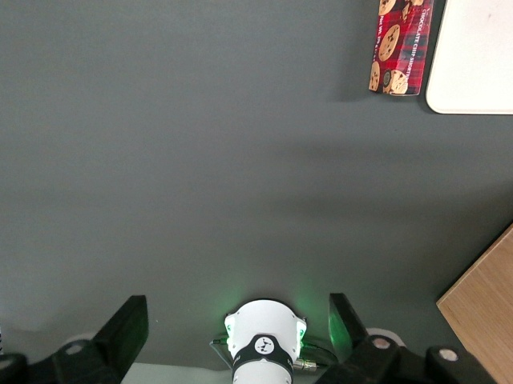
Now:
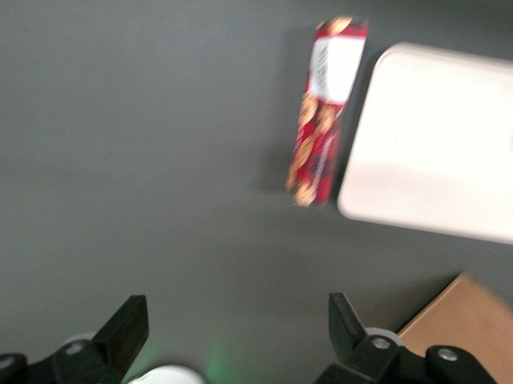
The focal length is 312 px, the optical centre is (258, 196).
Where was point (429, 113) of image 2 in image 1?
out of view
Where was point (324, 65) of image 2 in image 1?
out of view
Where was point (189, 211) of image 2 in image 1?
[268, 134]
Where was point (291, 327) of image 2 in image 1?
[379, 249]
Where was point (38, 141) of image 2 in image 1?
[117, 81]
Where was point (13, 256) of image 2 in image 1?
[105, 203]
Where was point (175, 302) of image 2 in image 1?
[259, 233]
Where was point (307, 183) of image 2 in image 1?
[400, 71]
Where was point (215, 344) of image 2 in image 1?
[301, 274]
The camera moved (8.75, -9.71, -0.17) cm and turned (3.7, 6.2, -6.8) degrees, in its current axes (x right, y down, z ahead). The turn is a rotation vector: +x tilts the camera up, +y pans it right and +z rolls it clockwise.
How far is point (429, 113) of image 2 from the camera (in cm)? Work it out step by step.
In image 1: out of view, so can't triangulate
Depth by eye ≈ 47.1 cm
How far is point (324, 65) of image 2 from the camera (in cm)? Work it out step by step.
In image 1: out of view, so can't triangulate
Depth by eye ≈ 38.8 cm
